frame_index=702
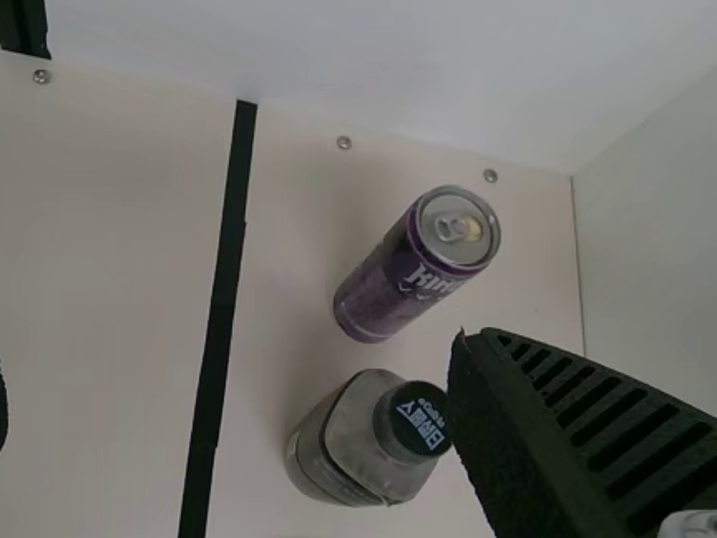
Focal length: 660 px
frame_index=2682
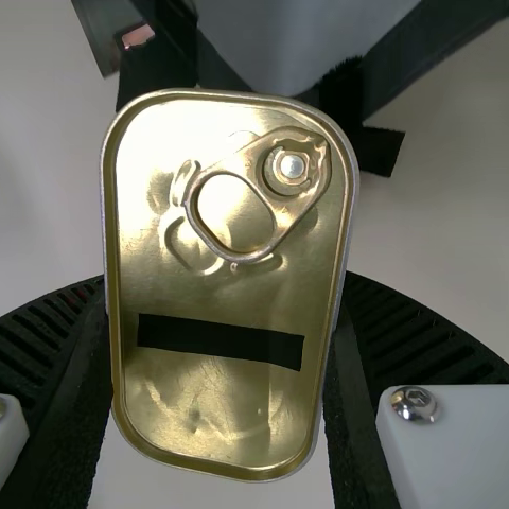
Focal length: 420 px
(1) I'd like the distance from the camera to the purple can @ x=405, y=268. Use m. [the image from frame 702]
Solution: Looks like 0.396 m.
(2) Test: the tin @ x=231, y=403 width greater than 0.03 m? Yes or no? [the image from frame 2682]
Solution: Yes.
